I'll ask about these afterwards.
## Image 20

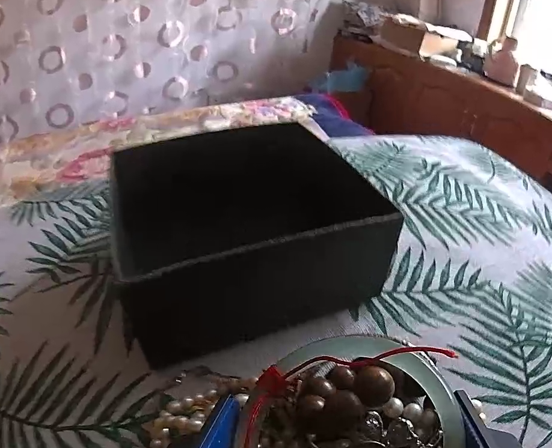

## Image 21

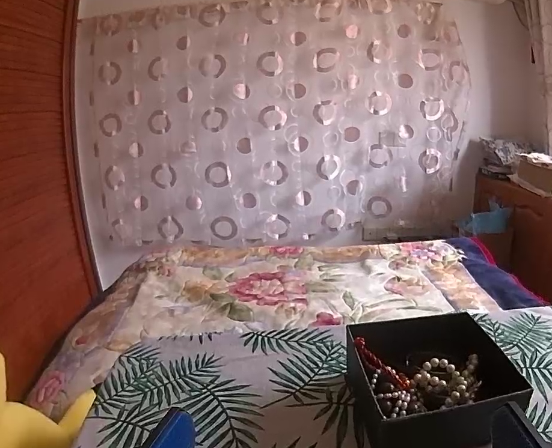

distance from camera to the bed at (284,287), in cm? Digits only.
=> 122.1
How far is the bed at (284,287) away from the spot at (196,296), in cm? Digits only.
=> 29.7
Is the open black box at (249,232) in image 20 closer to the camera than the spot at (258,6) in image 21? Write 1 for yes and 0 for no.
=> 1
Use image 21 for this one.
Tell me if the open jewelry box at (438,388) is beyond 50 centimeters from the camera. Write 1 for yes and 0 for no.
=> 0
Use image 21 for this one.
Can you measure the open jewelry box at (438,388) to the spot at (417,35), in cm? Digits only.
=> 219.5
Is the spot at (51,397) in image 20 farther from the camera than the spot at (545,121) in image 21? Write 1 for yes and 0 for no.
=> 0
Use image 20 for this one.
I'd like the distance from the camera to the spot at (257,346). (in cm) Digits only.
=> 16.8
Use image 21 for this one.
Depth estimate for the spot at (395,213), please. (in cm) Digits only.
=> 217.2
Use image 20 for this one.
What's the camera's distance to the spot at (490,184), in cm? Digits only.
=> 33.0
